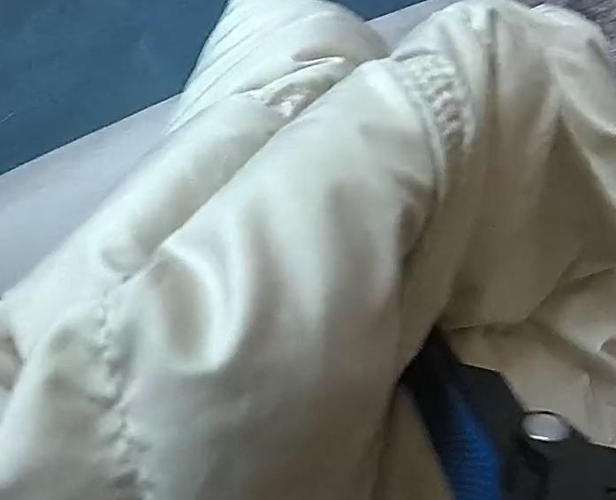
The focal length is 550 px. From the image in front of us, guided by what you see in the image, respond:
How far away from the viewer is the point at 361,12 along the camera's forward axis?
20.6 centimetres

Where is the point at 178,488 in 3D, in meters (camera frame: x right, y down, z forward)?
(-0.013, 0.026, 0.053)

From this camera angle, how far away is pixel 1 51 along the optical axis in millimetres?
105

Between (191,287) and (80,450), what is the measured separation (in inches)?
0.87

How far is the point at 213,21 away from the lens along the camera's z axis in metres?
0.151

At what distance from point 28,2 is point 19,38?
1.0 cm

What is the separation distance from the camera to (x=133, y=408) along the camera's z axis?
5.4 centimetres

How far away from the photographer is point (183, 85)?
0.464 ft

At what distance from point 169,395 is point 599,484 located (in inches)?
2.41

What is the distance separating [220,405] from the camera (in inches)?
2.17

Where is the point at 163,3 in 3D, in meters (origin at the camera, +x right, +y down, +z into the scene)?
(-0.040, -0.069, 0.138)

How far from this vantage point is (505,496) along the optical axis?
67 millimetres

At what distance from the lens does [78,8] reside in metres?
0.119

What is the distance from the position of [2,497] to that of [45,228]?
0.253 feet

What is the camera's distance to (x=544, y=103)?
90mm

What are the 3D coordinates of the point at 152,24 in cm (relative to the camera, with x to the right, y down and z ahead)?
(-4.2, -6.1, 13.5)
